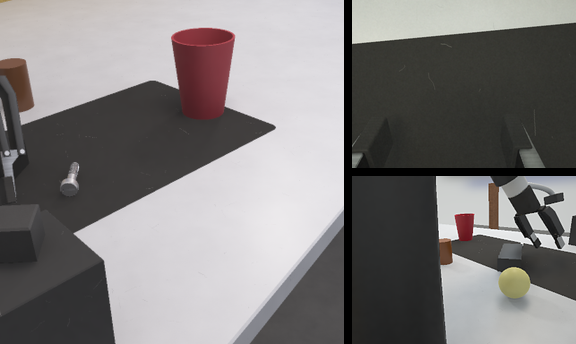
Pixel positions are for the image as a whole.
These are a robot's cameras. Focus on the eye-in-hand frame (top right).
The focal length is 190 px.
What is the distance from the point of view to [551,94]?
0.164 metres

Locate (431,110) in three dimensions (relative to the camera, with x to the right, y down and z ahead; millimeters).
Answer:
(-24, 20, 142)

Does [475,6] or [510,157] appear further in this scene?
[475,6]

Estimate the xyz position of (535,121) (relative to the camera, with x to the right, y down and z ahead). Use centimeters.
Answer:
(6.0, 3.2, 15.9)

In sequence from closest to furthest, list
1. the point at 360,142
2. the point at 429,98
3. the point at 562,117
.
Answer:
the point at 360,142 < the point at 429,98 < the point at 562,117

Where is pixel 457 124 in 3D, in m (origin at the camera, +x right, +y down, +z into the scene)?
(-0.005, 0.031, 0.145)

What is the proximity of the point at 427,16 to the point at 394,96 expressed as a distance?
66 mm

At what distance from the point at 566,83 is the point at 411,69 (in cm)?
13.4

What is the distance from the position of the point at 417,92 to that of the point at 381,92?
2.6 centimetres

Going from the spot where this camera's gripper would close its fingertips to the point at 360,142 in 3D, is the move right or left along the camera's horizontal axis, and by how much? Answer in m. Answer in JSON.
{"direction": "left", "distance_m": 0.039}

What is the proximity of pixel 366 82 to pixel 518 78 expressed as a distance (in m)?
0.118

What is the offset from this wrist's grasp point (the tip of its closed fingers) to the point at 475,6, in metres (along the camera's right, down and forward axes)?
(0.021, -0.092, 0.040)

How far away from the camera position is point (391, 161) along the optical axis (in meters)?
0.134

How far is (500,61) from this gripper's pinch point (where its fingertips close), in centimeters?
7.4

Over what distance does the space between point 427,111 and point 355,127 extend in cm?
4.9

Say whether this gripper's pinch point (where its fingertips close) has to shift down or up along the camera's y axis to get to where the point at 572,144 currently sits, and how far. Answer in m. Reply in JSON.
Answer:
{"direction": "down", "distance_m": 0.025}

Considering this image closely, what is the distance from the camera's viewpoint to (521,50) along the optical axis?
16.1cm

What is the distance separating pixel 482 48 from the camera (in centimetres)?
15.4

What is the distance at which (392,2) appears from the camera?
0.142 metres

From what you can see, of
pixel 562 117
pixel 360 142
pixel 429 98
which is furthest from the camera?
pixel 562 117

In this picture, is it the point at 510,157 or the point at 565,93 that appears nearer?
the point at 510,157

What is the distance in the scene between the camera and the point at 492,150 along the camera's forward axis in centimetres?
15.0

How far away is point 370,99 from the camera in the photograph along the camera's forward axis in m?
0.133

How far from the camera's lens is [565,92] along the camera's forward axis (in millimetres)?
167

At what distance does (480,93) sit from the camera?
0.151m
